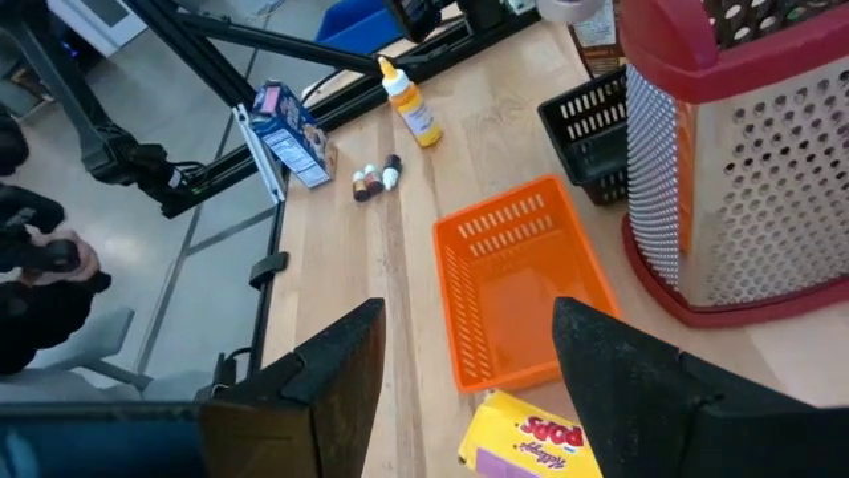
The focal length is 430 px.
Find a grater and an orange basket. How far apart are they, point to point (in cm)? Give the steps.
Grater: pixel (735, 227), depth ≈ 21.6 cm
Orange basket: pixel (518, 260), depth ≈ 37.8 cm
Difference in the image plane ≈ 8.0 cm
Depth difference = 37.8 - 21.6 = 16.2 cm
Distance = √(difference in the image plane² + depth difference²) = √(8.0² + 16.2²) = 18.1 cm
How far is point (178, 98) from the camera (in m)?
3.817
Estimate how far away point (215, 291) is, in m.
2.131
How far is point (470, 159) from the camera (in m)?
0.482
